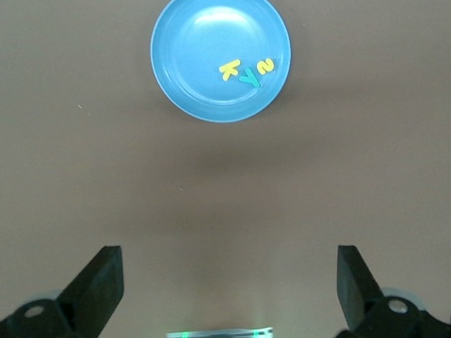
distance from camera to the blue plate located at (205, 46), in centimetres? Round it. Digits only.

53

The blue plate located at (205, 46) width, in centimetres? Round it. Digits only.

20

